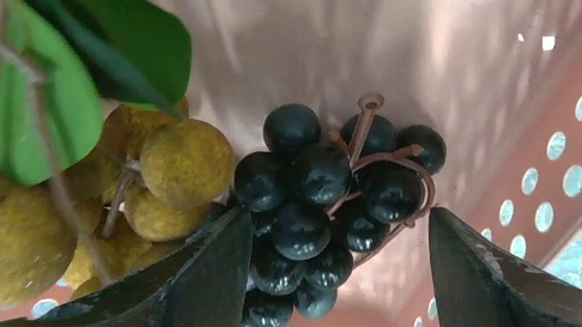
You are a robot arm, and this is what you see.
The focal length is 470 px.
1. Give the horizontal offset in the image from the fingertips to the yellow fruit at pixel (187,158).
From here, 3.4 cm to the left.
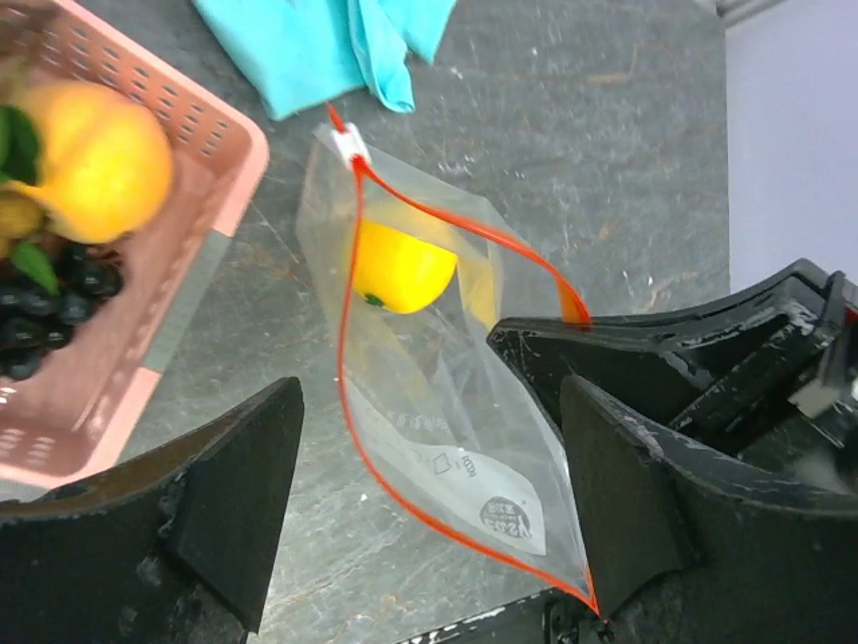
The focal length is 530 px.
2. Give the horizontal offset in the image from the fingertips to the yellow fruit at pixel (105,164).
From here, 15.8 cm to the left.
